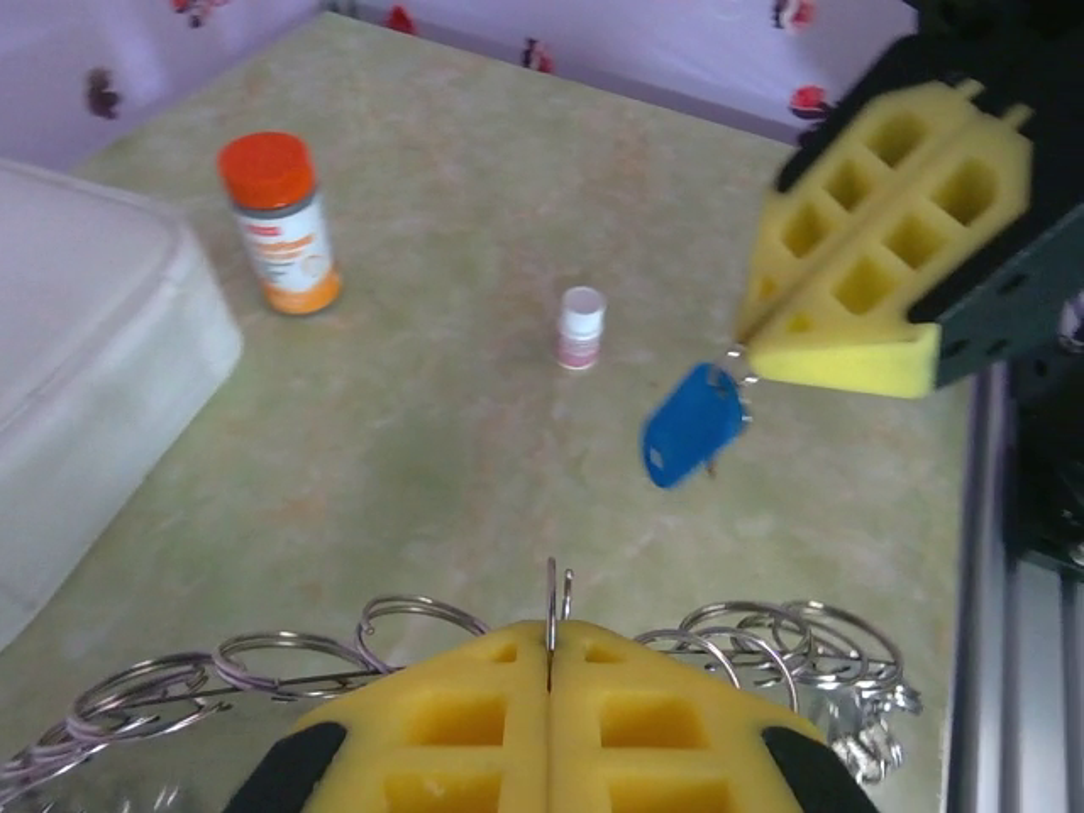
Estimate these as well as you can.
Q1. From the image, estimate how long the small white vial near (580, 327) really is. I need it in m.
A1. 0.057 metres

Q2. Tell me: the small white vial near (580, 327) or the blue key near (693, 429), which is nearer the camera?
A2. the blue key

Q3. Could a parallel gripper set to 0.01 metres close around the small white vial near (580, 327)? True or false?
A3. false

